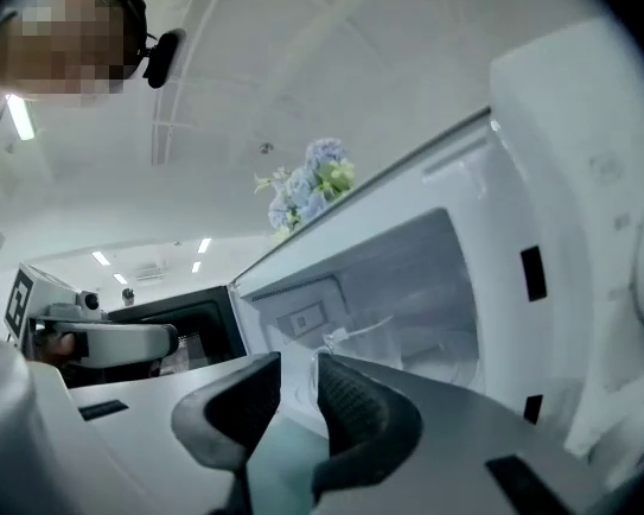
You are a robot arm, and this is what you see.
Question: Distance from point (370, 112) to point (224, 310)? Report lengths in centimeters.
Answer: 379.2 centimeters

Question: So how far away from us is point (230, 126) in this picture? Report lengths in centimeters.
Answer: 210.3 centimeters

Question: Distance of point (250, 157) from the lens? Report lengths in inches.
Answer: 111.0 inches

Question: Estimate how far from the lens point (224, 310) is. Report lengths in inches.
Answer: 10.1 inches

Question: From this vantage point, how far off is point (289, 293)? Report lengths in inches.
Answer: 13.4 inches

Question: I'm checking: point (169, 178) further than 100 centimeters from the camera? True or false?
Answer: true

